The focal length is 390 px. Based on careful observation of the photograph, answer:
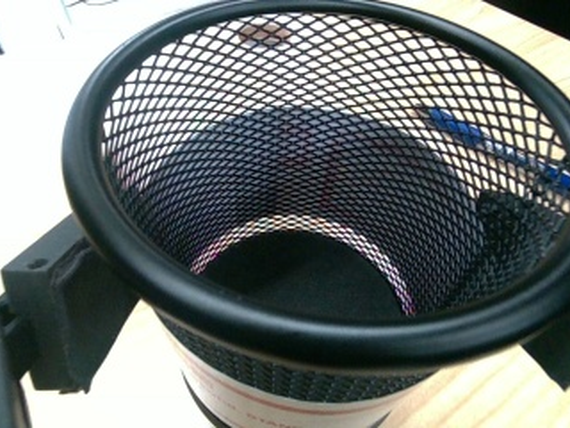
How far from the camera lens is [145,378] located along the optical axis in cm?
16.7

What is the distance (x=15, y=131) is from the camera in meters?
0.27

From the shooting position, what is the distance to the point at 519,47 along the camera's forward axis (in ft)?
1.16

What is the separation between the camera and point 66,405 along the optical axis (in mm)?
159

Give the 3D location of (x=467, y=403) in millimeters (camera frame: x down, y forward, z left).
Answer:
(81, 164, -78)

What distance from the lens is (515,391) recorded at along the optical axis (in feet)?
0.55

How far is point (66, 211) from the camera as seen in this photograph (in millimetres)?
223

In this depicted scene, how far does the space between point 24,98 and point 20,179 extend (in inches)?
3.48

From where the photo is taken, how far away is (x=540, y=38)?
0.36 meters

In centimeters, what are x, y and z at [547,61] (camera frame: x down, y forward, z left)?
(-13.4, 33.9, -23.1)

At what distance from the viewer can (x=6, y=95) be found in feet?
0.95

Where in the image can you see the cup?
[333,197]
